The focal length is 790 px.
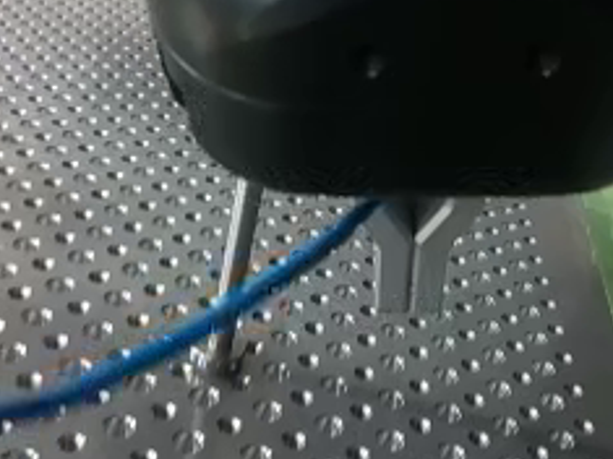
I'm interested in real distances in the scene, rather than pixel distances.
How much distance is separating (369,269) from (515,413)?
3.65 inches

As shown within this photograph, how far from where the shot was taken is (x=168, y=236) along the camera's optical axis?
1.070 feet

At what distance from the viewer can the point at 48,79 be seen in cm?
44.2

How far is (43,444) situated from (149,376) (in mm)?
41

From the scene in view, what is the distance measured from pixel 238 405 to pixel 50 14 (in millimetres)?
380

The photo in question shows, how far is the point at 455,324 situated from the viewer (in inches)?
12.30

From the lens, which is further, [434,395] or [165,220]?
[165,220]

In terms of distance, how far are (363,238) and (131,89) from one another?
176 mm

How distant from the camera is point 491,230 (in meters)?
0.398

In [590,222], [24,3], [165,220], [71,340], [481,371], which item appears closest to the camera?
[71,340]

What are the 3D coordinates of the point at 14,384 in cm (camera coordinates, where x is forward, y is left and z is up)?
(23.5, 8.5, -4.5)

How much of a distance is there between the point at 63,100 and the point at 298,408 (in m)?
0.248

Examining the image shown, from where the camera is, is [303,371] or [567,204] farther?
[567,204]

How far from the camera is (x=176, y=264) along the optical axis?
0.310m

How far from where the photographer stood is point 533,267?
0.371m

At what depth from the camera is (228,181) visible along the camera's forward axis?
0.379 metres

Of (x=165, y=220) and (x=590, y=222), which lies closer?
(x=165, y=220)

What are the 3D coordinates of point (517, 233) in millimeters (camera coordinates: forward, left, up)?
(400, -108, -2)

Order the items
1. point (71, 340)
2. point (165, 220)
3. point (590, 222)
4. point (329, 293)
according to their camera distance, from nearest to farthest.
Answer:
1. point (71, 340)
2. point (329, 293)
3. point (165, 220)
4. point (590, 222)

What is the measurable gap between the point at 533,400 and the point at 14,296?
18.5cm

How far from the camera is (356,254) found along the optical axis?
1.130 ft

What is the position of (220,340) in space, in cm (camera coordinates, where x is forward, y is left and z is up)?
(26.1, 2.8, -3.6)

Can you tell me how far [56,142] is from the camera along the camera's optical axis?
377 millimetres
